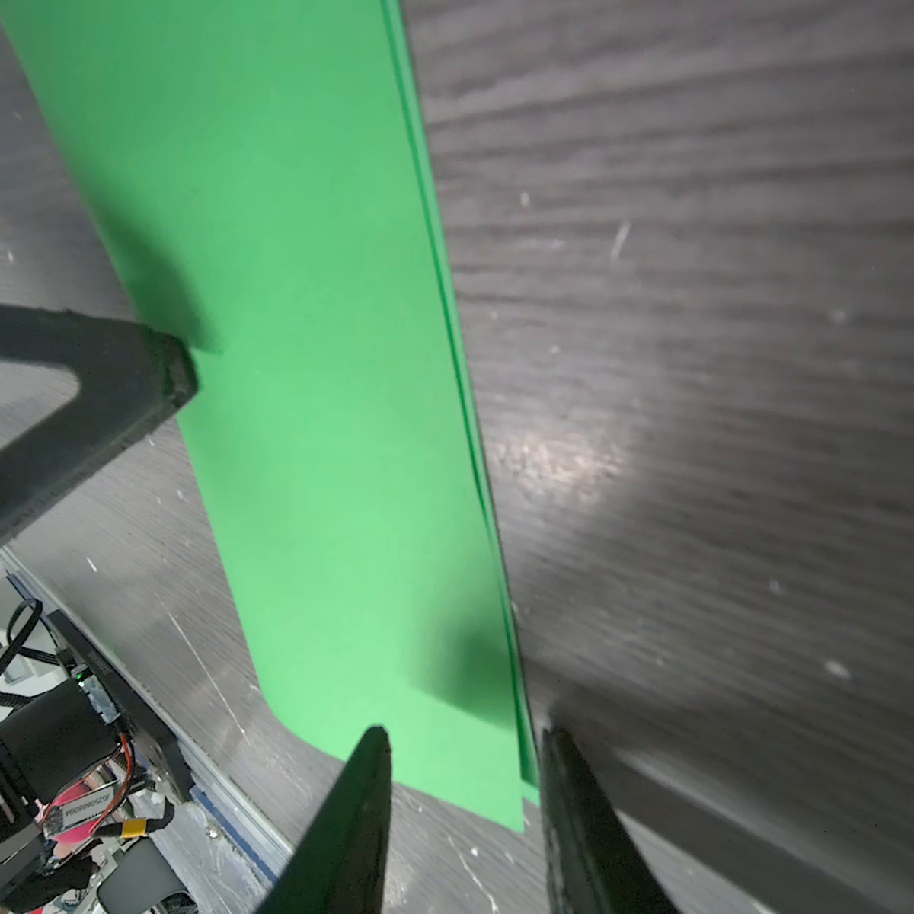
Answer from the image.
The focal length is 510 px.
Which side of the fingers is the green paper located at column 237, row 122 on, and how far over? Measure in m.
Answer:
0.033 m to the left
how far do I still have to push forward to be even with the green paper located at column 237, row 122
Measure in m.
Answer:
0.029 m
Identify whether the end effector should move up or down in the wrist image to point at the green paper located at column 237, row 122.
Answer:
Up
